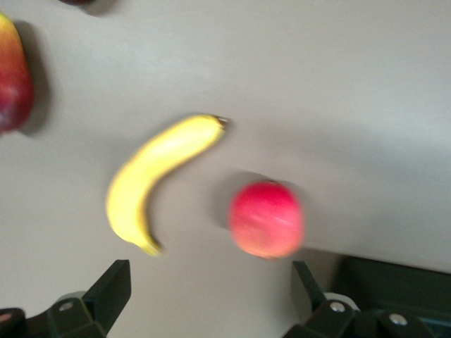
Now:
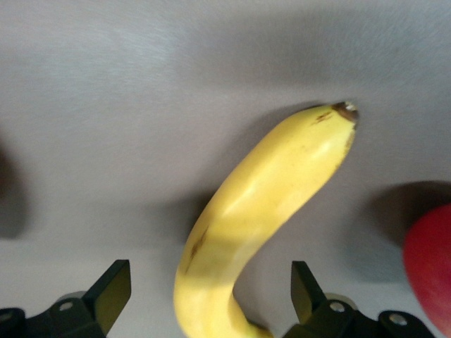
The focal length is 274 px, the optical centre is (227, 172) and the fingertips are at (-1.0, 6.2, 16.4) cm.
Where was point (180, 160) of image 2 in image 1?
[140, 121]
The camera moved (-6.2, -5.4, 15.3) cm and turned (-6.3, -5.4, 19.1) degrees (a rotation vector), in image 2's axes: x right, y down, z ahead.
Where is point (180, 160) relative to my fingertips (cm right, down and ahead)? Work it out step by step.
Same point in image 1: (140, 121)
Lens distortion: small
Without the rotation = (140, 121) rotated by (6.3, 5.4, -19.1) degrees = (149, 119)
Shift in y = 119 − 160 = -41 px
Pixels from centre = 119 − 172 = -53 px
Depth = (focal length × move down − pixels from centre × move ahead) ÷ shift = (274 × (-5.4) − (-53) × 15.3) ÷ (-41) = (-1479.6 − (-810.9)) ÷ (-41) = -668.7 ÷ (-41) = 16.3 cm
Right of the camera = (x − centre x) × depth ÷ focal length = (180 − 227) × 16.3 ÷ 274 = -2.8 cm
Down from the camera = (y − centre y) × depth ÷ focal length = (160 − 172) × 16.3 ÷ 274 = -0.7 cm
Offset = (right, down, depth) − fingertips = (-2.8, -0.7, 16.3) − (-1.0, 6.2, 16.4) = (-1.8, -6.9, -0.1) cm
Would closing now pinch that exact spot? no
